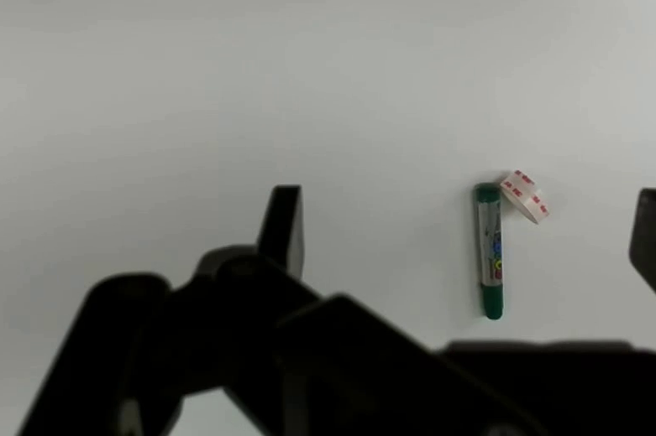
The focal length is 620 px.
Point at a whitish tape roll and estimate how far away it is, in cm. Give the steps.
Location: (518, 187)
Endpoints: (507, 176), (547, 216)
Apparent size = sqrt((547 - 507)^2 + (216 - 176)^2) = 57 px
Real size ≈ 4.3 cm
Depth = focal length * real size / apparent size = 620 * 4.3 / 57 = 46.8 cm
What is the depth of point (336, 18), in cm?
46.6
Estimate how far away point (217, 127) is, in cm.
46.3
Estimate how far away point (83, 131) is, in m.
0.445
